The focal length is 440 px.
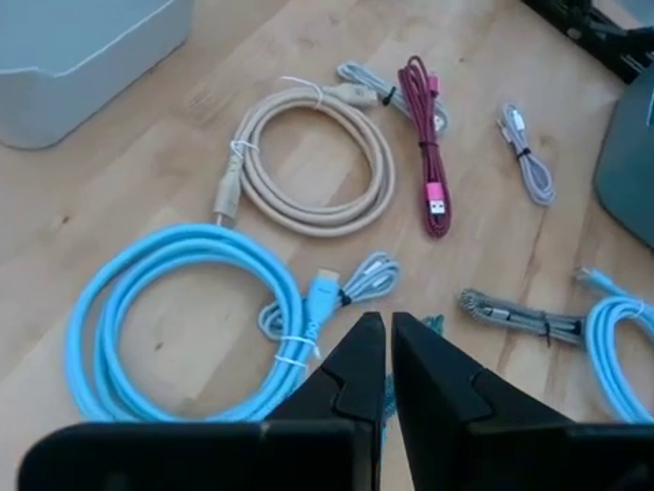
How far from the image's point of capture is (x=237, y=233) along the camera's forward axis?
0.973 feet

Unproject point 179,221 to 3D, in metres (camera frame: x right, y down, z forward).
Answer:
(-0.104, -0.017, 0.315)

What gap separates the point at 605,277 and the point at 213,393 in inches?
14.22

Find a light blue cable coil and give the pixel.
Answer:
(177,328)

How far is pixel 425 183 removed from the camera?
0.39m

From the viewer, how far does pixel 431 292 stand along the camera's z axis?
361 mm

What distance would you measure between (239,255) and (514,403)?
0.811 ft

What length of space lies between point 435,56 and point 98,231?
383mm

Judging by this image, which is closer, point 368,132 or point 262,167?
point 262,167

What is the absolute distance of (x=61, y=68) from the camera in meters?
0.33

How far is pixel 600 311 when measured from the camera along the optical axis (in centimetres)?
38.1

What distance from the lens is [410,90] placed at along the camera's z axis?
0.41 meters

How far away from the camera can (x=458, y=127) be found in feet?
1.48

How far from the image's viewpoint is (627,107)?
513 millimetres

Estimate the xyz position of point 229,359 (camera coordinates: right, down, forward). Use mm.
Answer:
(-63, 74, 290)

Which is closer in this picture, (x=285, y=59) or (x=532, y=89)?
(x=285, y=59)

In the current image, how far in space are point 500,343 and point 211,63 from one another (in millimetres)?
339

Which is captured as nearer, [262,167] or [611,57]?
[262,167]
